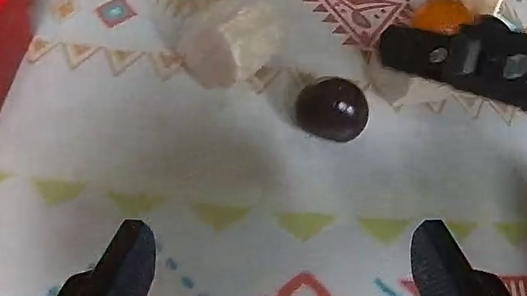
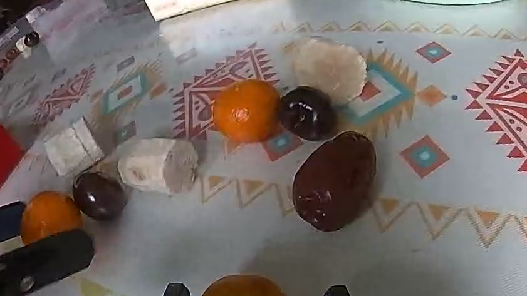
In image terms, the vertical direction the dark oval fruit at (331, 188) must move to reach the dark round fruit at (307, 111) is up.
